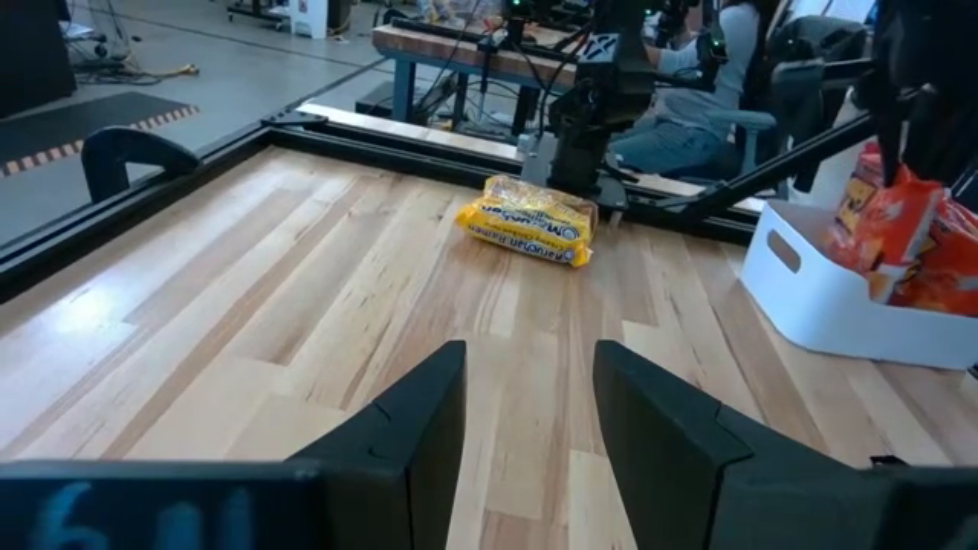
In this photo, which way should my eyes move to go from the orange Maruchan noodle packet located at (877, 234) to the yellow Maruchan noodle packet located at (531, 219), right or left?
Left
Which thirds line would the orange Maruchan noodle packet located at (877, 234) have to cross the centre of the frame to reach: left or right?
Left
